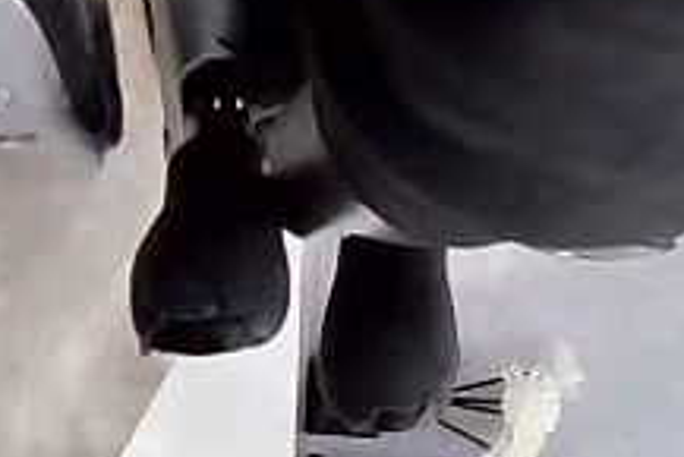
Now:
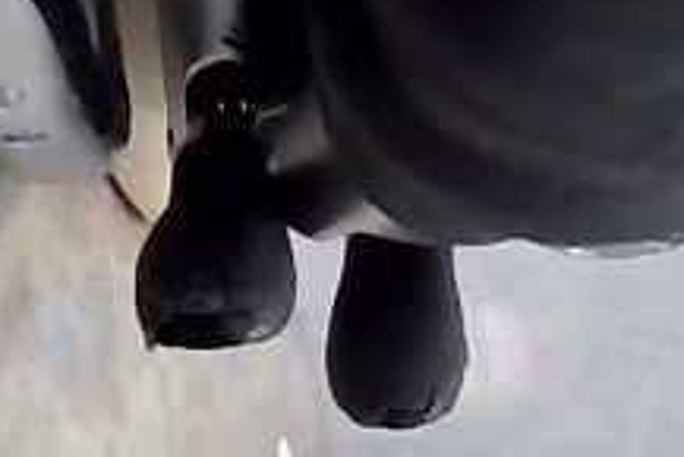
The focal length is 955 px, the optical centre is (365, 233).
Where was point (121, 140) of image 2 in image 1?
on the gripper
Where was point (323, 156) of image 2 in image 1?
on the gripper
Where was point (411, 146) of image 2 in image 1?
on the gripper
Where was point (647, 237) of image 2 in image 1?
on the gripper
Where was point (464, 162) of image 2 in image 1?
on the gripper
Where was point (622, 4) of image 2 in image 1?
on the gripper
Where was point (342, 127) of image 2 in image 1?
on the gripper
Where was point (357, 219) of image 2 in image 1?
on the gripper
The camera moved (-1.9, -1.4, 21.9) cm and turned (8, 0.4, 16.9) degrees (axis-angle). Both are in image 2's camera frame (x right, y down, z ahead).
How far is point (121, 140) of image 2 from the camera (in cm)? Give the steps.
Same point in image 1: it moves with the camera, so can't triangulate
Estimated depth ≈ 10.0 cm
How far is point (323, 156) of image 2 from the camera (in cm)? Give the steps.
Same point in image 1: it moves with the camera, so can't triangulate
Estimated depth ≈ 9.4 cm
